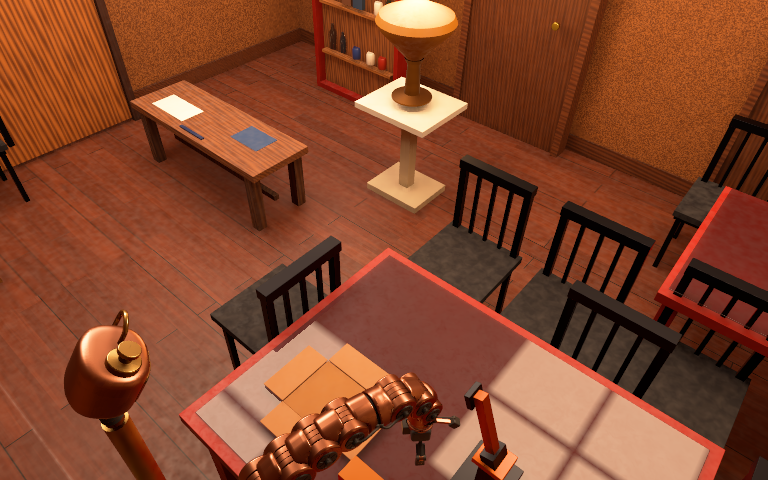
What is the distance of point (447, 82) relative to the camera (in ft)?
15.923

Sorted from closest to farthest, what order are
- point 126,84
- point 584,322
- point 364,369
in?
point 364,369 < point 584,322 < point 126,84

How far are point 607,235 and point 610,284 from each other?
1.095m

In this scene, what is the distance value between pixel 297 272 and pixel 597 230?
1.300m

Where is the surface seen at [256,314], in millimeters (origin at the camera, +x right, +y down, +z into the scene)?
(-584, 341, 2484)

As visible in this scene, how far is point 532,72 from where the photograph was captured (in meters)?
4.090

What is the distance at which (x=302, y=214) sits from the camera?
12.213ft

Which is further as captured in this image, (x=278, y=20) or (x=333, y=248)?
(x=278, y=20)

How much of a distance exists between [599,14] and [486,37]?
2.901 ft

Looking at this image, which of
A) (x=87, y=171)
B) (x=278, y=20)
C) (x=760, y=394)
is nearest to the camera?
(x=760, y=394)

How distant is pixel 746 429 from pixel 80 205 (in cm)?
416.8

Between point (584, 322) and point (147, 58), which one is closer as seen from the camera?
point (584, 322)

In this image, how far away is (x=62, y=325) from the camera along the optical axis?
2.983m

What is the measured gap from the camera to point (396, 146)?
437.2 centimetres

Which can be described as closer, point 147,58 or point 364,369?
point 364,369

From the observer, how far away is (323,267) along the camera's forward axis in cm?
335.5

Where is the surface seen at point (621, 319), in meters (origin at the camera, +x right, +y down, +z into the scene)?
(0.862, 0.288, 1.967)

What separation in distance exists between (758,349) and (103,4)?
4.499 metres

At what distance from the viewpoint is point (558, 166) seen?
13.833ft

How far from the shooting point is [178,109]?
3.774m

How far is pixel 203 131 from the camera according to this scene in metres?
3.580

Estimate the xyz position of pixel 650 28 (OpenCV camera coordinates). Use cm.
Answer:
(174.1, -138.2, 354.1)

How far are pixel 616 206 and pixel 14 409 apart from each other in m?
3.808
